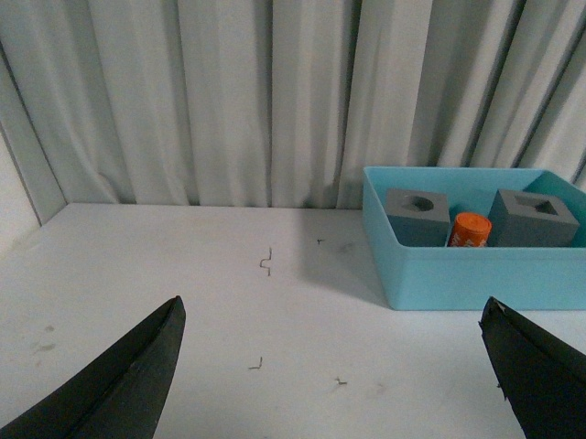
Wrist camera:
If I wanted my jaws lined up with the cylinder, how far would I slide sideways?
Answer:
23 centimeters to the right
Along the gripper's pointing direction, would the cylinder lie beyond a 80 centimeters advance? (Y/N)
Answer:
N
